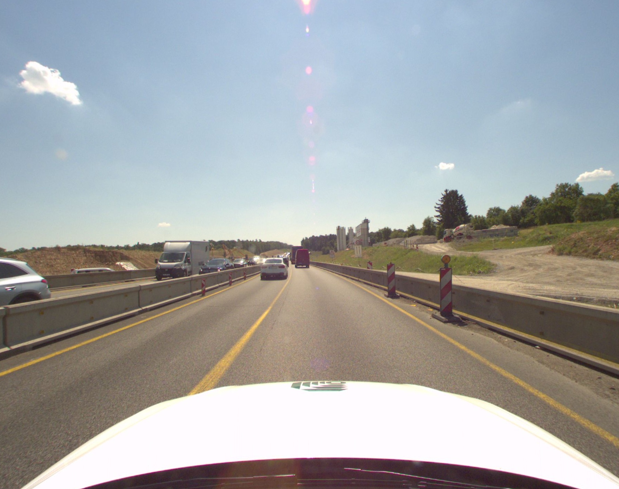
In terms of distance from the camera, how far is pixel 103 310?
25.6ft

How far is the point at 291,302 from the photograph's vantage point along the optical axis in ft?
37.0

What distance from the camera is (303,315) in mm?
8757

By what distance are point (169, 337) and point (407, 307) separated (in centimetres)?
640

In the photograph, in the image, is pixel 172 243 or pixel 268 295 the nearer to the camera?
pixel 268 295

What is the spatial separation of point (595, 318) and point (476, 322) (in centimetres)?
273

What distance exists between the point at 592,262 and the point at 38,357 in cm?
2998

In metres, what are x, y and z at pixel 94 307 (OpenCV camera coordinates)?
(-4.78, 1.40, 7.51)

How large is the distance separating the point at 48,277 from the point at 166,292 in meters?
3.34

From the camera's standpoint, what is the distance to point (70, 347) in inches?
232

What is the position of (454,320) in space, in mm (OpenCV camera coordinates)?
(3261, 1677, 7442)

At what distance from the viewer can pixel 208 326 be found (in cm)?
760

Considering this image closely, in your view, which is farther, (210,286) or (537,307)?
(210,286)

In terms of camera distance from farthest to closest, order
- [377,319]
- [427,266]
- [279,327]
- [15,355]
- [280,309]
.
[427,266]
[280,309]
[377,319]
[279,327]
[15,355]

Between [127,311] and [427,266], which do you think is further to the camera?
[427,266]

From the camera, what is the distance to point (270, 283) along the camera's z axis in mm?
19535

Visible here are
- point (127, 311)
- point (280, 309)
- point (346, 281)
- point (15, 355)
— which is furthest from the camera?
point (346, 281)

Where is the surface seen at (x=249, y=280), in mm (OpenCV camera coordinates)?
(-4142, 2433, 23060)

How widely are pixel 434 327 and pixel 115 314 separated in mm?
7489

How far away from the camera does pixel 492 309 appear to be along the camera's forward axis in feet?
22.0

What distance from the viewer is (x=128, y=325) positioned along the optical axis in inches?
313

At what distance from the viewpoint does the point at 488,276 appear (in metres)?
22.3

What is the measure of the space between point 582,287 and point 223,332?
15699 mm
